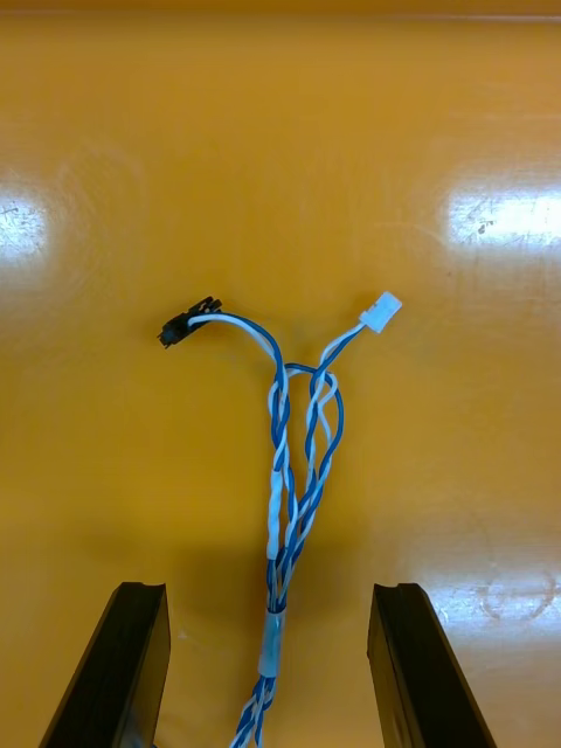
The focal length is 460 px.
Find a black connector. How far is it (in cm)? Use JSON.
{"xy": [178, 329], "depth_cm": 10.1}
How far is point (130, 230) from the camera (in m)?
0.099
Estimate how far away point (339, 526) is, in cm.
11.6
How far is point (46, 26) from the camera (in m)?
0.090
